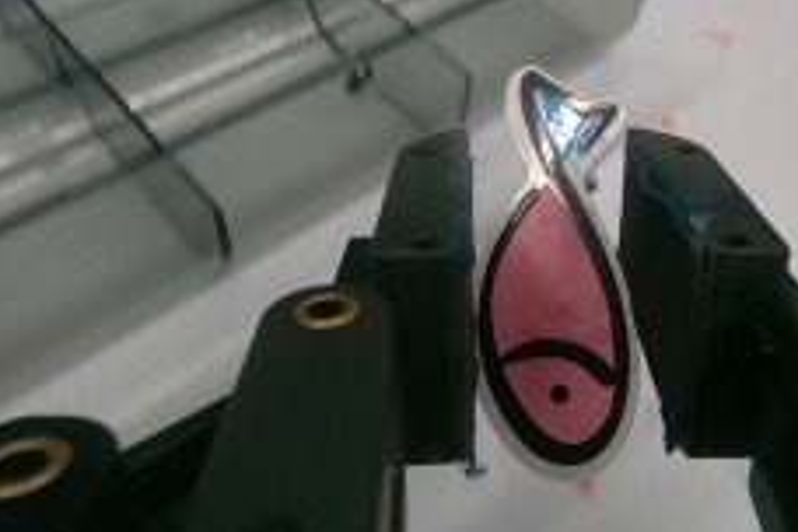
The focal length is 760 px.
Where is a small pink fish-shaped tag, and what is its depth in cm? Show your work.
Pixel: (561, 334)
Opposite edges: (556, 85), (556, 474)
Size in pixels = 474 − 85 = 389 px
Actual size ≈ 5.2 cm
Distance from the camera = focal length × actual size / size in pixels = 760 × 5.2 / 389 = 10.2 cm
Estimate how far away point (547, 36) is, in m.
0.17
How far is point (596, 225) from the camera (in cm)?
9.7
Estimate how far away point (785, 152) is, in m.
0.20
